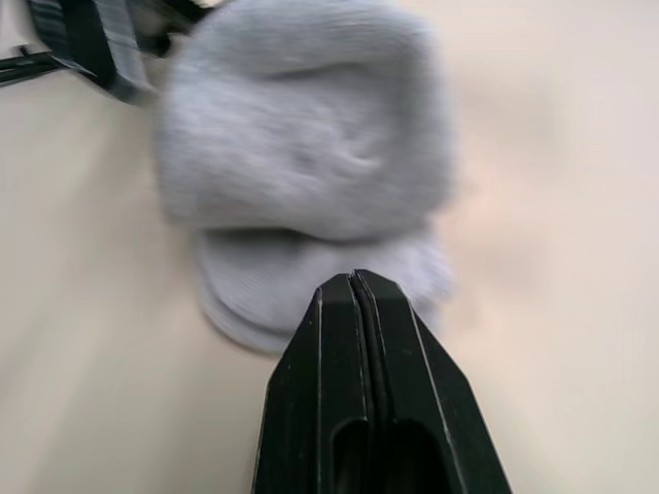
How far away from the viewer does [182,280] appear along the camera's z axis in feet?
0.432

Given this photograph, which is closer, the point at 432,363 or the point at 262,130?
the point at 432,363

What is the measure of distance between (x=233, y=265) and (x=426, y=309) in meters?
0.058

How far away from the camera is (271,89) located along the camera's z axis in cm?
10.1

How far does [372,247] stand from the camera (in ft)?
0.374

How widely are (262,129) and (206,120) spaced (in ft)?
0.044

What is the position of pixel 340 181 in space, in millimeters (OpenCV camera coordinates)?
(3, -16, 103)

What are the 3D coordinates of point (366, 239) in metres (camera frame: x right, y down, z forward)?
(0.010, -0.002, 0.115)

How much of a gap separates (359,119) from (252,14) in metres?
0.035

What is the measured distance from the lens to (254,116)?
10.0cm

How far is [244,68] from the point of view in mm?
100

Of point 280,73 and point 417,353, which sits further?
point 280,73

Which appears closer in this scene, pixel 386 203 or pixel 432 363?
pixel 432 363

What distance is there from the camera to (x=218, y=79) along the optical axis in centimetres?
10.0

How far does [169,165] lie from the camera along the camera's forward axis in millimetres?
99

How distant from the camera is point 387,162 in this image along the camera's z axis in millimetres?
101

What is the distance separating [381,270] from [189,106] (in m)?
0.064

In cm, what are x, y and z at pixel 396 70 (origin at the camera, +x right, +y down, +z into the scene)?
(1.5, -3.9, 9.0)

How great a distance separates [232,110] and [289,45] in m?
0.021

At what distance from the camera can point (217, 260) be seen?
12.4cm

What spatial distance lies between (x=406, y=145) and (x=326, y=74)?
0.085ft
